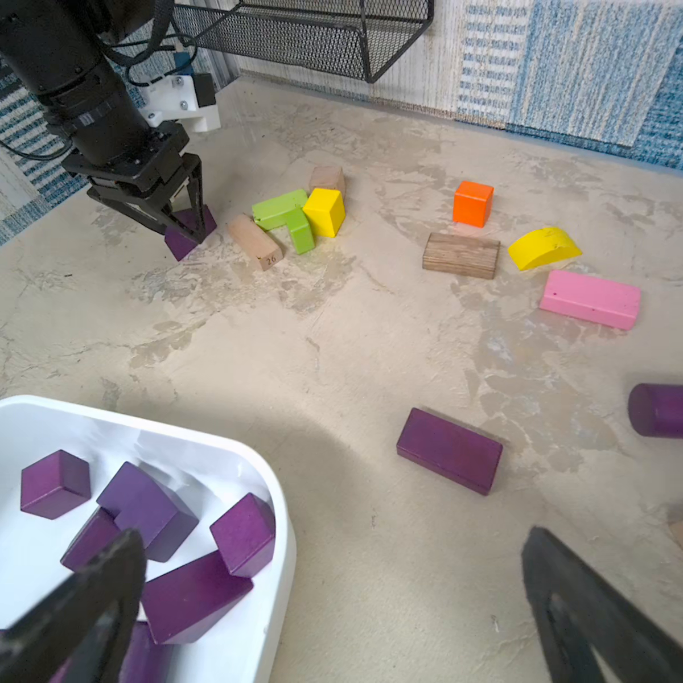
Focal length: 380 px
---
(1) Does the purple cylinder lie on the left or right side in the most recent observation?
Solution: right
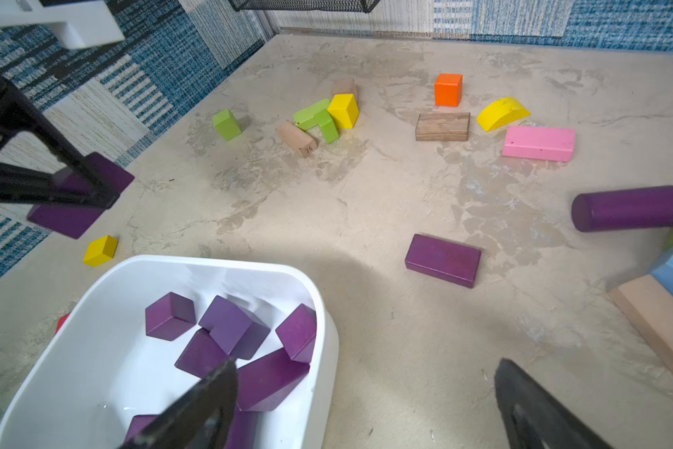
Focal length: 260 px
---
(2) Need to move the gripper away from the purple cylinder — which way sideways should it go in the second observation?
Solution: left
